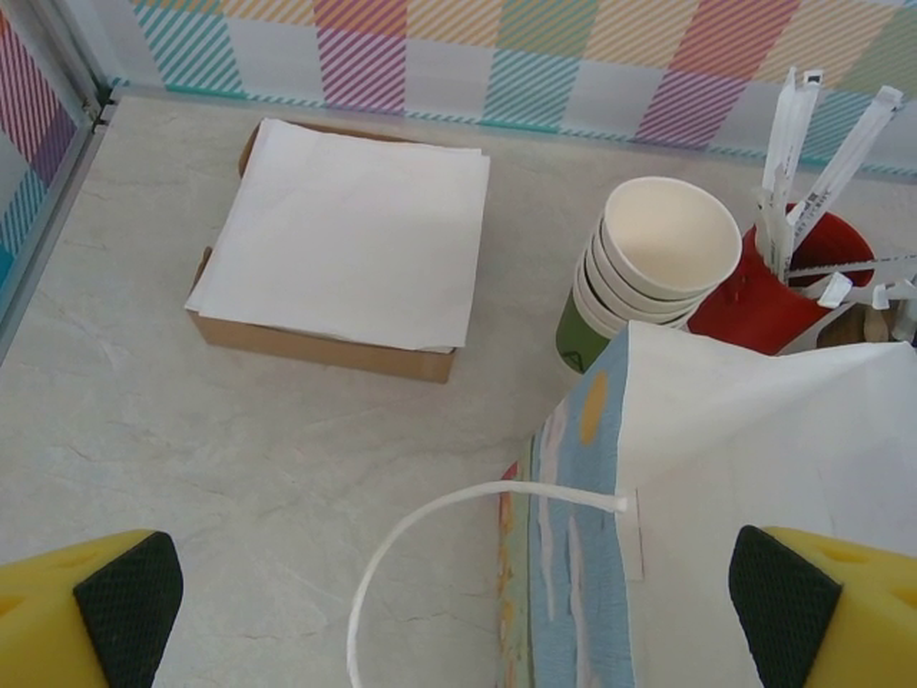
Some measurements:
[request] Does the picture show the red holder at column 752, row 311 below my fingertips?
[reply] No.
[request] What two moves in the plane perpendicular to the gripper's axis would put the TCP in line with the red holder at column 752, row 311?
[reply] Right 9.5 inches / down 3.9 inches.
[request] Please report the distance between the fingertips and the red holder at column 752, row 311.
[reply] 16.9 inches.
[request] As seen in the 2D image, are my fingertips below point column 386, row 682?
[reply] No.
